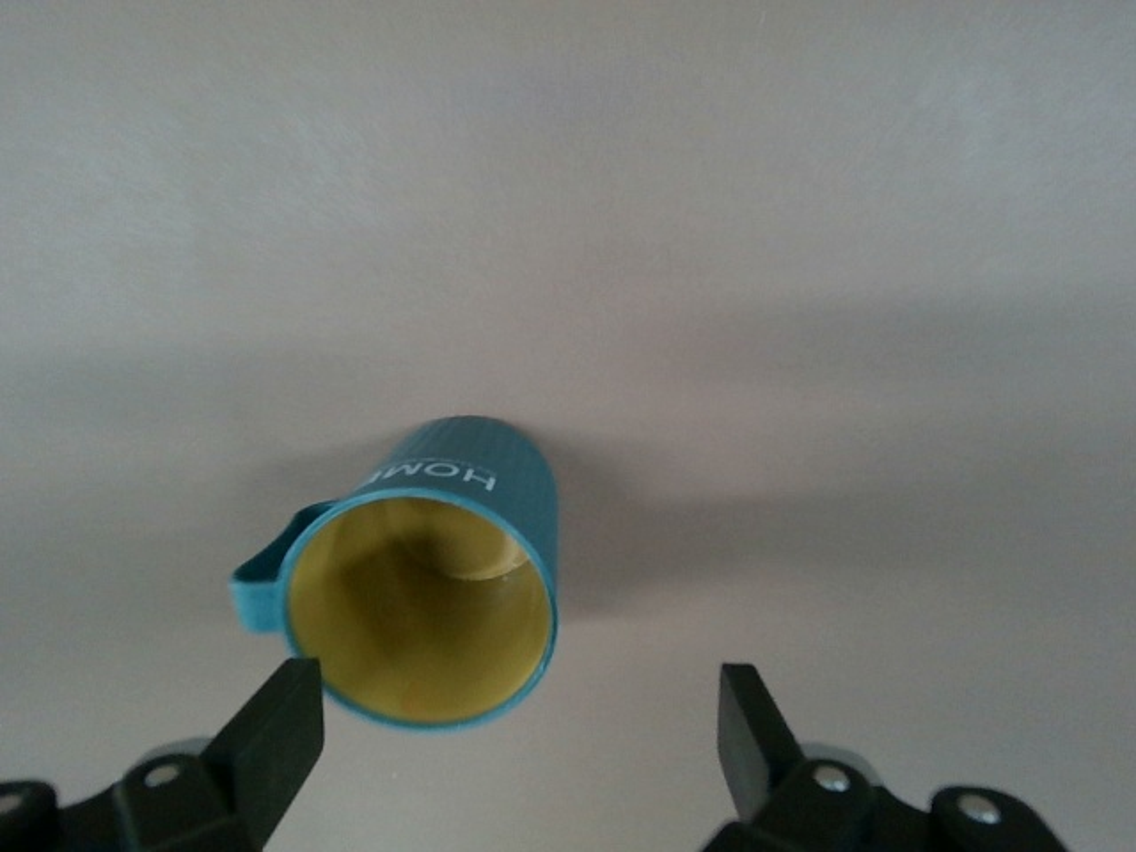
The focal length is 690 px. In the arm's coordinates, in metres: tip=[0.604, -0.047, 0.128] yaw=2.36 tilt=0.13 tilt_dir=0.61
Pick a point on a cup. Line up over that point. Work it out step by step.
Cup: pixel (433, 579)
Spot straight below the gripper: (537, 597)
Offset right in the image ≈ -0.050 m
Offset up in the image ≈ -0.036 m (as if seen from straight overhead; perspective puts the point's pixel above the landing spot)
Image right, in the arm's axes = (cos(yaw), sin(yaw)) = (cos(2.36), sin(2.36)) = (-0.710, 0.704)
Image up, in the arm's axes = (-sin(yaw), cos(yaw)) = (-0.704, -0.710)
Move = offset right × image right + offset up × image up = -0.050 × (-0.710, 0.704) + (-0.036) × (-0.704, -0.710) = (0.061, -0.010) m
New position = tip + move = (0.604, -0.047) + (0.061, -0.010) = (0.665, -0.057) m
Distance to move = √(0.061² + (-0.010)²) = 0.062 m
Lined up before the move (within 0.02 m)? 0.062 ≥ 0.02, so no
